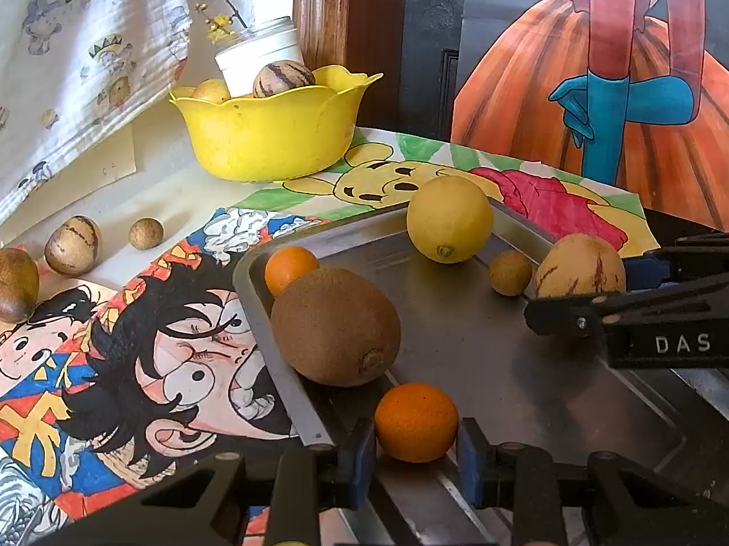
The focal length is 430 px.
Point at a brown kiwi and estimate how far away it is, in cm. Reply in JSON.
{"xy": [336, 327], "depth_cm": 17.2}
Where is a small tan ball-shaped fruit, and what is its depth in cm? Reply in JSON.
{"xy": [510, 273], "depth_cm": 24.5}
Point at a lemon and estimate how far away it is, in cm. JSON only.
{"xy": [450, 218], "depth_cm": 25.1}
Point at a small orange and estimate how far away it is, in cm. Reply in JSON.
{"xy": [416, 429], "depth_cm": 14.8}
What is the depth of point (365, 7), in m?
0.461
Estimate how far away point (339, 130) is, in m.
0.374
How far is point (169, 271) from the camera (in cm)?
26.6
